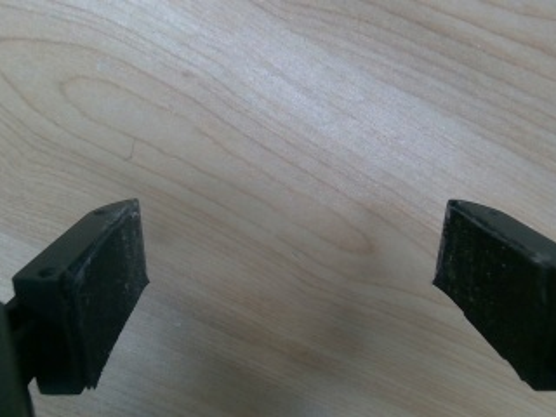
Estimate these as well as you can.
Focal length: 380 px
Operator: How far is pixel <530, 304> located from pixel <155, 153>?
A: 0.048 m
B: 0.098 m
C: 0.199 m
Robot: B: 0.098 m
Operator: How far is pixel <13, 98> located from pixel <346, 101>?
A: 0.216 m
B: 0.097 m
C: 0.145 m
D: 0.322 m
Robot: B: 0.097 m
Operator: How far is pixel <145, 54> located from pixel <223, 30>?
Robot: 0.024 m.
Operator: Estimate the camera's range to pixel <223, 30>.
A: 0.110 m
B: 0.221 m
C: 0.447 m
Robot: A: 0.110 m
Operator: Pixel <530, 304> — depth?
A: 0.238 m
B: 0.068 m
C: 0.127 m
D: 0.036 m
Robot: B: 0.068 m
